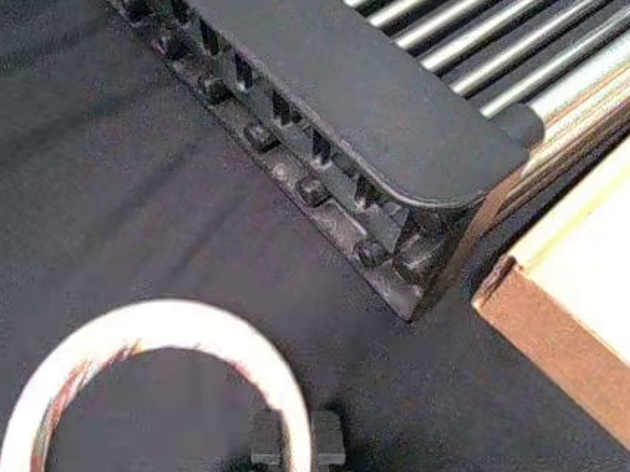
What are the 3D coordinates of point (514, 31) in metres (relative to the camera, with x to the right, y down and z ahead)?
(0.086, -0.089, 0.261)

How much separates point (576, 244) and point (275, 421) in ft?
0.412

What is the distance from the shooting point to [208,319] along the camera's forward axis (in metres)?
0.190

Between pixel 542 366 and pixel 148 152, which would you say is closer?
pixel 542 366

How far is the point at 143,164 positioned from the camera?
0.750 ft

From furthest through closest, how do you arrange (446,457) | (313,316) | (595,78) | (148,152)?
(148,152), (313,316), (446,457), (595,78)

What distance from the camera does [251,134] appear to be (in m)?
0.218

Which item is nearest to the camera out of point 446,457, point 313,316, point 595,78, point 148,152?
point 595,78

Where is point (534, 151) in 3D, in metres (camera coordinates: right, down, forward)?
(0.053, -0.020, 0.144)

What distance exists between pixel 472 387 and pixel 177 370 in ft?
0.315

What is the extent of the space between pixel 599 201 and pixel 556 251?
1.04 inches

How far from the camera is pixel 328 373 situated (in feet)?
0.623

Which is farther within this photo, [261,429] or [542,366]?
[542,366]

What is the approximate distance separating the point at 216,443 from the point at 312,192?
0.293 ft

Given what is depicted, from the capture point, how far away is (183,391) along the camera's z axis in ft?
0.605

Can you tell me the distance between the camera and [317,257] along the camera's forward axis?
0.691 feet

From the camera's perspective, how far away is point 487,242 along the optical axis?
0.214 metres

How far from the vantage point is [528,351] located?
193mm

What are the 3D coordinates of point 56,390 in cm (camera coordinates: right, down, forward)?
(-8.1, 4.9, 17.6)

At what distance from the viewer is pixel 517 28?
26.2cm

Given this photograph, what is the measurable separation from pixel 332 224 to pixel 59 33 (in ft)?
0.535

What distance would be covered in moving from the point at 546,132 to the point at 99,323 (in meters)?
0.145
